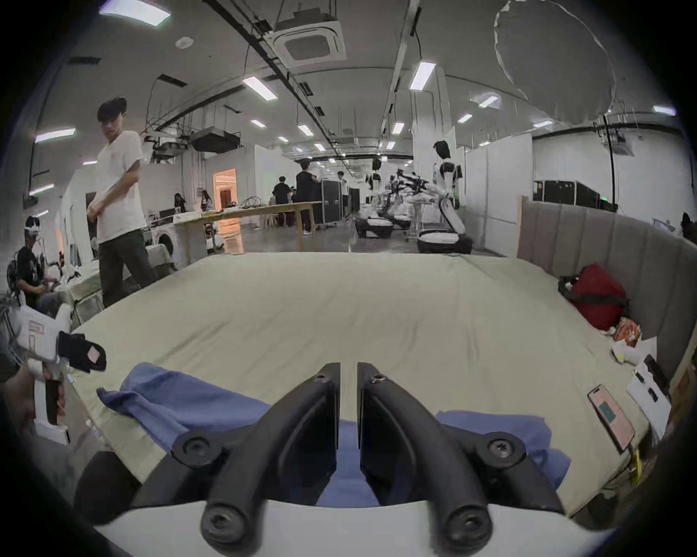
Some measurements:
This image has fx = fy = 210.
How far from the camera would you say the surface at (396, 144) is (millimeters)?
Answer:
6981
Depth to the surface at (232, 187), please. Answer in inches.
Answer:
242.5
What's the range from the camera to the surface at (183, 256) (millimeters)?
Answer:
2052
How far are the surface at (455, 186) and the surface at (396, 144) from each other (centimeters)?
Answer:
650.6
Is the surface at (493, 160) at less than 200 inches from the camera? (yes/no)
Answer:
yes
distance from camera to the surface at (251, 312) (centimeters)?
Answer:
51.7
